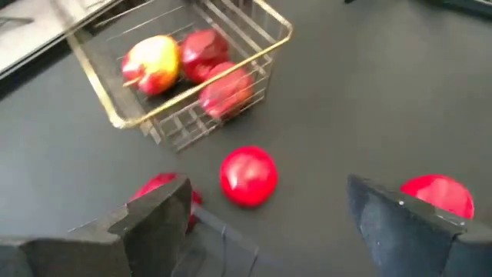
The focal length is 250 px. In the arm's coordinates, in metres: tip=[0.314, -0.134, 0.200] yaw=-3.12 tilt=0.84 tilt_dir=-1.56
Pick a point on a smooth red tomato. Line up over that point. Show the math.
Smooth red tomato: pixel (248, 169)
Spot straight below the gripper: (255, 241)
Gap right in the picture ≈ -0.008 m
Gap up in the picture ≈ 0.067 m
Picture right, in the arm's axes = (cos(yaw), sin(yaw)) = (cos(-3.12), sin(-3.12)) = (-1.000, -0.022)
Picture up, in the arm's axes = (-sin(yaw), cos(yaw)) = (0.022, -1.000)
Move = gap right * picture right + gap up * picture up = -0.008 * (-1.000, -0.022) + 0.067 * (0.022, -1.000) = (0.009, -0.067) m
New position = tip + move = (0.314, -0.134) + (0.009, -0.067) = (0.323, -0.201) m
Distance to move = sqrt(0.009^2 + (-0.067)^2) = 0.068 m
Lined up before moving (within 0.02 m)? 0.068 >= 0.02, so no
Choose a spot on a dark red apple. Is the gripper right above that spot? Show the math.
Dark red apple: pixel (226, 95)
Spot straight below the gripper: (255, 241)
Gap right in the picture ≈ -0.037 m
Gap up in the picture ≈ 0.176 m
Picture right, in the arm's axes = (cos(yaw), sin(yaw)) = (cos(-3.12), sin(-3.12)) = (-1.000, -0.022)
Picture up, in the arm's axes = (-sin(yaw), cos(yaw)) = (0.022, -1.000)
Move = gap right * picture right + gap up * picture up = -0.037 * (-1.000, -0.022) + 0.176 * (0.022, -1.000) = (0.041, -0.175) m
New position = tip + move = (0.314, -0.134) + (0.041, -0.175) = (0.355, -0.309) m
Distance to move = sqrt(0.041^2 + (-0.175)^2) = 0.180 m
Lined up (within 0.02 m)? 0.180 >= 0.02, so no
